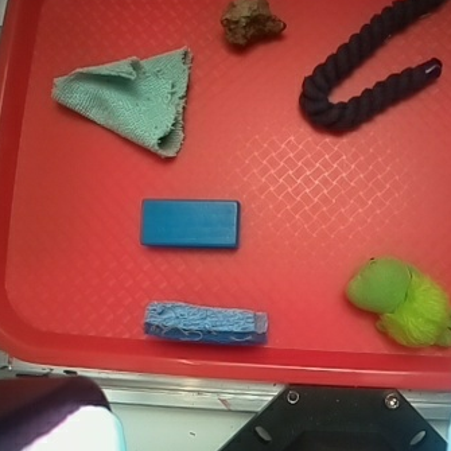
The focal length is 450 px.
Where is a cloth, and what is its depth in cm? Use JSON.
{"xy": [133, 93], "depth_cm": 28.2}
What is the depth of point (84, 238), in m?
0.294
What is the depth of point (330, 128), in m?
0.293
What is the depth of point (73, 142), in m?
0.301
